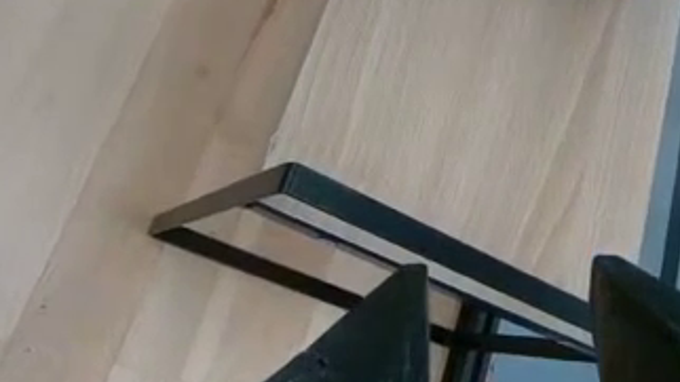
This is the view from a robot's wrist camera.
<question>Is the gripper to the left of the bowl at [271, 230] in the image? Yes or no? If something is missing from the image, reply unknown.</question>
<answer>unknown</answer>
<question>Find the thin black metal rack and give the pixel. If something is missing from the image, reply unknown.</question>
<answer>[379, 216]</answer>
